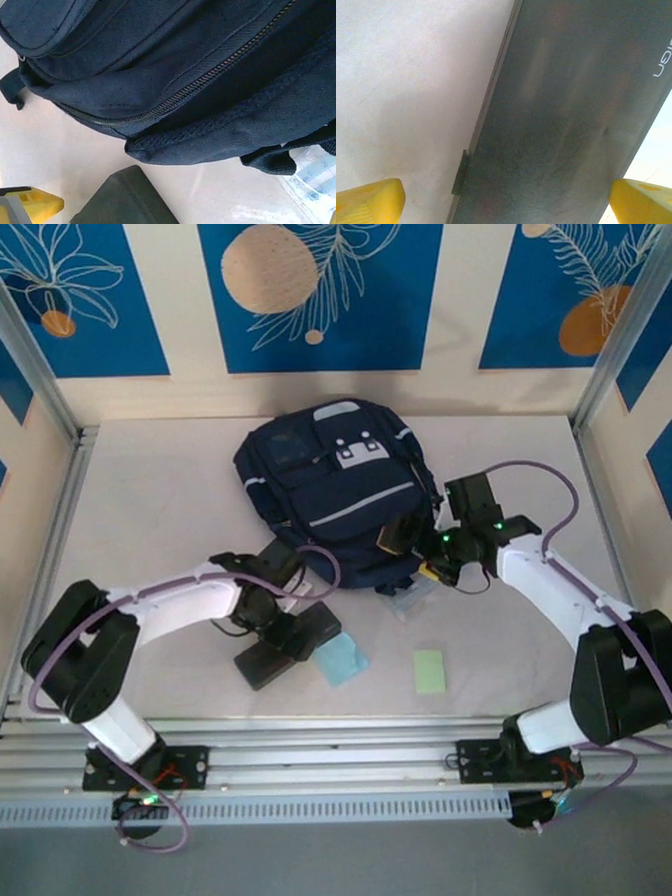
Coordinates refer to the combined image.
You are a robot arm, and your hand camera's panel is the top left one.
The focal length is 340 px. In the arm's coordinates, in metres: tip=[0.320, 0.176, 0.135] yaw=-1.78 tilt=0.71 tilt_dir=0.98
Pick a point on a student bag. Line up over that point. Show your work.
Student bag: pixel (191, 1)
Going straight down, the gripper lands at: (279, 145)
Error right in the image ≈ -0.034 m
Error up in the image ≈ 0.065 m
Image right, in the arm's axes = (cos(yaw), sin(yaw)) = (cos(-1.78), sin(-1.78)) = (-0.208, -0.978)
Image up, in the arm's axes = (-sin(yaw), cos(yaw)) = (0.978, -0.208)
Move = error right · image right + error up · image up = -0.034 · (-0.208, -0.978) + 0.065 · (0.978, -0.208) = (0.071, 0.020) m
New position = tip + move = (0.320, 0.176) + (0.071, 0.020) = (0.391, 0.196) m
Length of the move = √(0.071² + 0.020²) = 0.074 m
Lined up before the move (within 0.02 m)? 0.074 ≥ 0.02, so no
